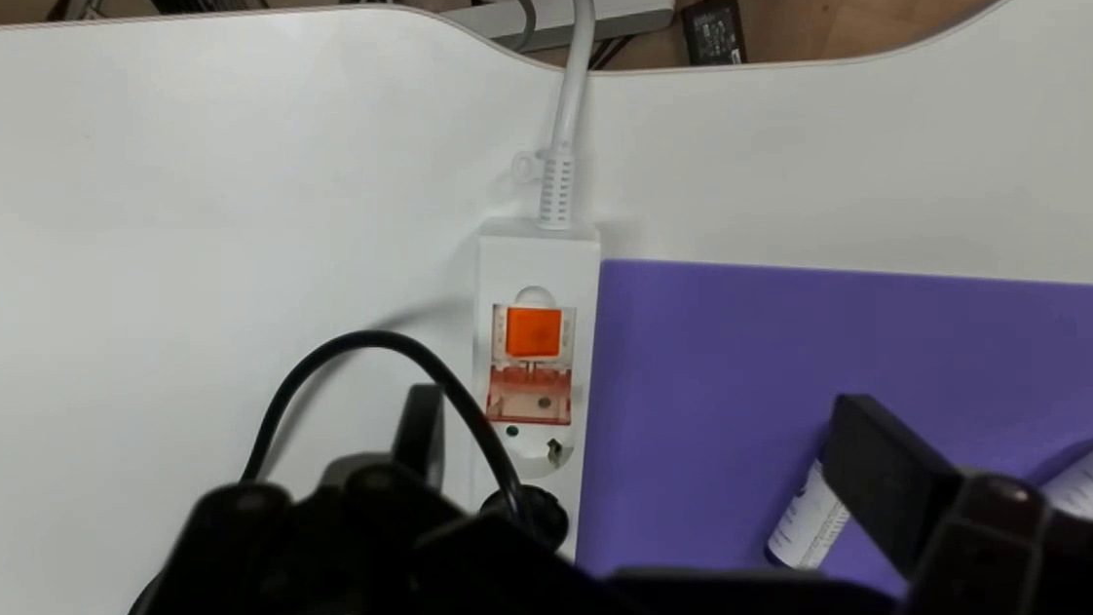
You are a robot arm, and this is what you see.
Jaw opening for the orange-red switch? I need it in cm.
I'd put it at 2.2 centimeters.

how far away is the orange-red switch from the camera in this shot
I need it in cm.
Around 28.8 centimeters.

